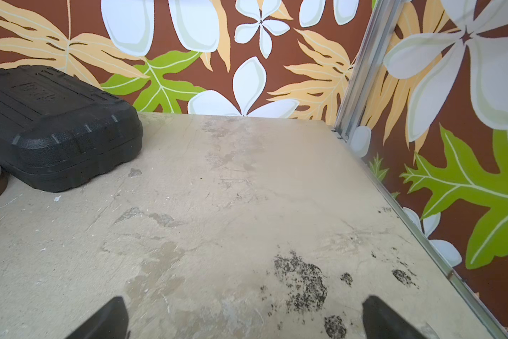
For the shortest reach from an image edge to the black hard case near (57, 129), should the arm enter from the right or left edge? left
Does dragging the black hard case near (57, 129) rightward take it away from the middle of the image? no
